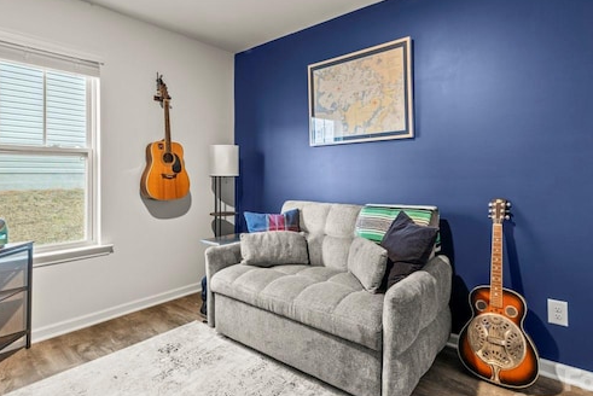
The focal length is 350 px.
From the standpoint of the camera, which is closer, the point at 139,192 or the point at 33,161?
the point at 33,161

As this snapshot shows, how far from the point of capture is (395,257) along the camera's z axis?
205cm

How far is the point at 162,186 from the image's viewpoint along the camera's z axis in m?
3.15

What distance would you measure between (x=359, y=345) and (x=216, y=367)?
3.02ft

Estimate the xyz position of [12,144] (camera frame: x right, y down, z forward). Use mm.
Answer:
(-2006, -385, 2471)

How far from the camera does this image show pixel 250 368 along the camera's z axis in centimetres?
212

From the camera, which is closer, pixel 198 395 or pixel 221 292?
pixel 198 395

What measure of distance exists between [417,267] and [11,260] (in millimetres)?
2569

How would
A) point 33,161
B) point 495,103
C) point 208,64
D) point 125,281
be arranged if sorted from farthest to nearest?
point 208,64
point 125,281
point 33,161
point 495,103

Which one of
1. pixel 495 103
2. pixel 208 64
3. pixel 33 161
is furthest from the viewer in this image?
pixel 208 64

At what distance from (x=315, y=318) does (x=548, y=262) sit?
142 cm

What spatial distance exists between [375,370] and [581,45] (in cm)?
209

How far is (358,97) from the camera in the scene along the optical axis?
2826mm

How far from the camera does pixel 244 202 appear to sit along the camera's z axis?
3.88 metres

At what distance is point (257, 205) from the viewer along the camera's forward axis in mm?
3741

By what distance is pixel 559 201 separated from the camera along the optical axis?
1980mm

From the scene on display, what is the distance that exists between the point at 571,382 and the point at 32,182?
376 centimetres

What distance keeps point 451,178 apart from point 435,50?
0.92 meters

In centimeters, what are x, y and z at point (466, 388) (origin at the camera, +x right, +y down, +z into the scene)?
(93, 104, 192)

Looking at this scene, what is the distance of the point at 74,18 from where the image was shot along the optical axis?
2.65 metres

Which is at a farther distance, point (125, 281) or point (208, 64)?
point (208, 64)

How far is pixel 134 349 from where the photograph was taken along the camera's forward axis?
7.89ft

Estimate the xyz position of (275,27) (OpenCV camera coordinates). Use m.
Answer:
(-0.19, -1.61, 3.19)
